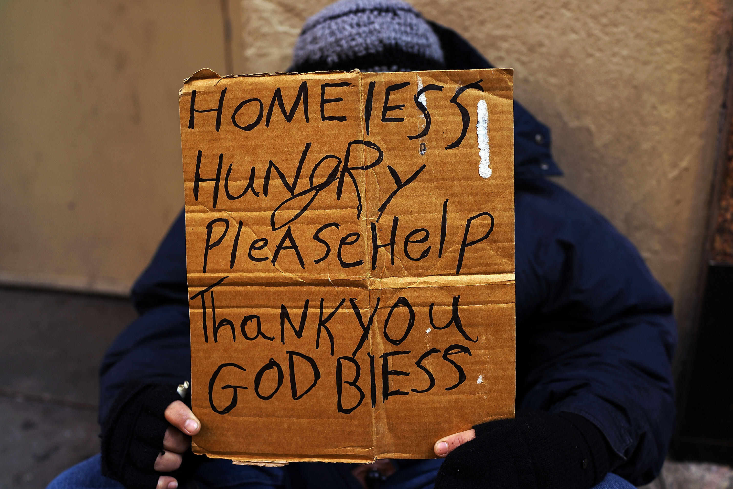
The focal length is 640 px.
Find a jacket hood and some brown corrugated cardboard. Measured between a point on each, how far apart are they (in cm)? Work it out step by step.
Jacket hood: pixel (523, 120), depth ≈ 91.5 cm
Brown corrugated cardboard: pixel (350, 260), depth ≈ 61.8 cm
Difference in the image plane ≈ 30.7 cm
Depth difference = 91.5 - 61.8 = 29.7 cm
Total distance = √(difference in the image plane² + depth difference²) = √(30.7² + 29.7²) = 42.7 cm
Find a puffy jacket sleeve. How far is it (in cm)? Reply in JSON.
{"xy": [152, 326], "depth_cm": 87.1}
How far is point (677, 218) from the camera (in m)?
1.09
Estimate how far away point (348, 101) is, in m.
0.61
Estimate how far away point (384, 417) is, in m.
0.63
